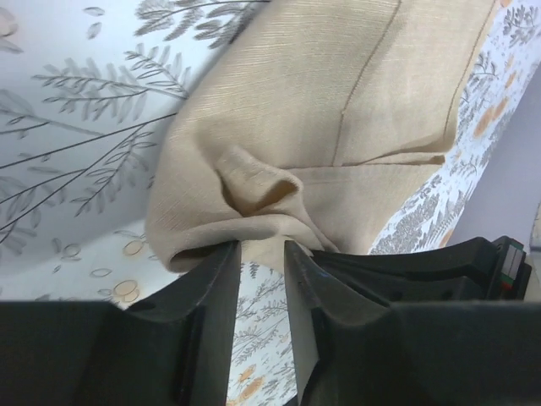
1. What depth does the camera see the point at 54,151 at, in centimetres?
Roughly 11.4 centimetres.
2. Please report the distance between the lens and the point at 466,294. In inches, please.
I'd estimate 6.2 inches.
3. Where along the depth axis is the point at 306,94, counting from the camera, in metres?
Its depth is about 0.171 metres.
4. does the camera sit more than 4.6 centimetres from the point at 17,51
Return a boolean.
True
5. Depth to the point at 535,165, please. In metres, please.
The camera is 0.490 metres from the point at 535,165.
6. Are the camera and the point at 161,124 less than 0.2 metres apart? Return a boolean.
True
